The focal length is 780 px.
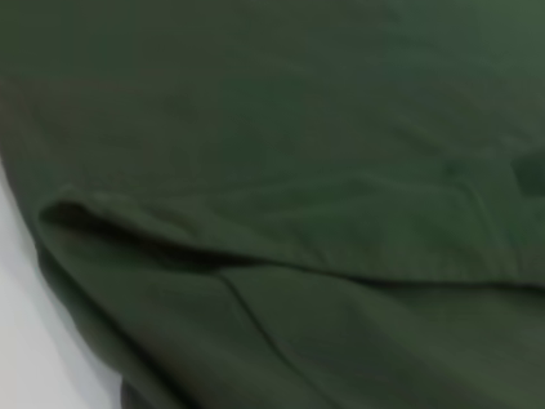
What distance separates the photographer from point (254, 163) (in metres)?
0.341

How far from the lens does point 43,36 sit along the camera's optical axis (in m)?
0.370

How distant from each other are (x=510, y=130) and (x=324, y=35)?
11.7cm

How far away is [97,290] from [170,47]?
0.172 metres

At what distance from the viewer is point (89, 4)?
1.321 feet

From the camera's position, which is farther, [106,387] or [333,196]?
[333,196]

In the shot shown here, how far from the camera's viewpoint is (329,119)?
15.17 inches

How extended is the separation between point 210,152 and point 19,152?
0.077 metres

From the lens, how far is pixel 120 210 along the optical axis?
0.946ft

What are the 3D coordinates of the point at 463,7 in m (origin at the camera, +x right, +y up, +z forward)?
(0.128, 0.132, 0.529)

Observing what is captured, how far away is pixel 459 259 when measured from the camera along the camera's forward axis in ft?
1.049

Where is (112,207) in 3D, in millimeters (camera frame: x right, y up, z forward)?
(-58, -1, 288)

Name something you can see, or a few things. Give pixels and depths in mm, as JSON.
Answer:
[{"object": "shirt", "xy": [342, 170], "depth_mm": 352}]

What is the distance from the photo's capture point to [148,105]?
0.352 meters

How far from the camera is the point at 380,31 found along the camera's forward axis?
0.471 meters

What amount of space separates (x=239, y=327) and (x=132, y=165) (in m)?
0.091

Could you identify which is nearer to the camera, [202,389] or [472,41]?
[202,389]

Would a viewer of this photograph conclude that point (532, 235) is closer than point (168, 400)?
No
